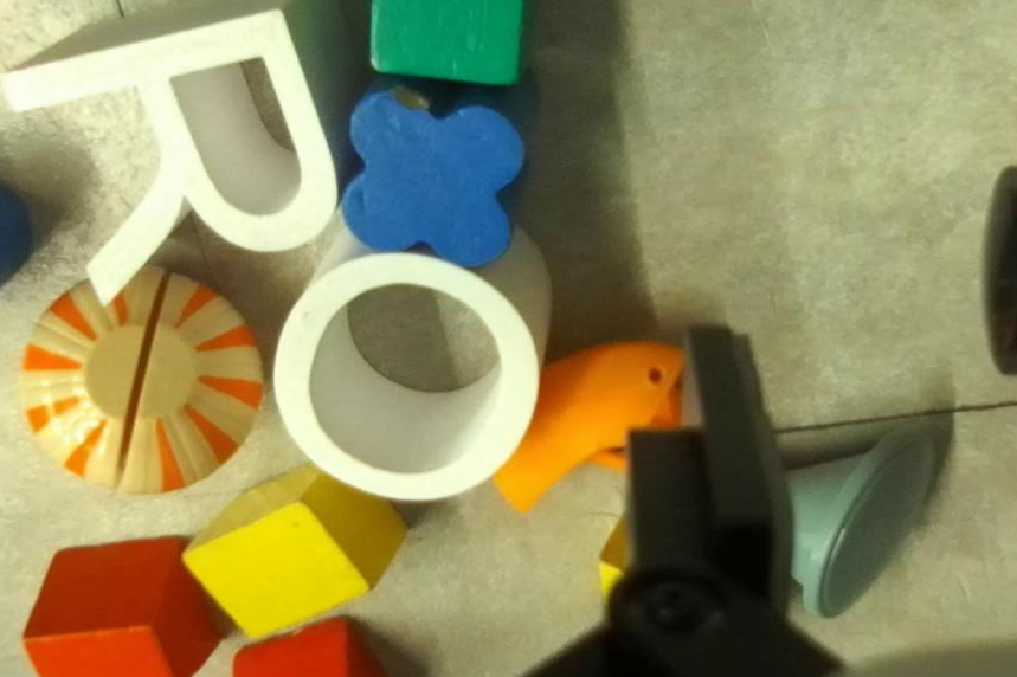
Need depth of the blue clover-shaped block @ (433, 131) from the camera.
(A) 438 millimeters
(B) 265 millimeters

B

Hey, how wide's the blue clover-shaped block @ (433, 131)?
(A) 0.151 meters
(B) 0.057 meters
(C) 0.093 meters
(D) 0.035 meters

D

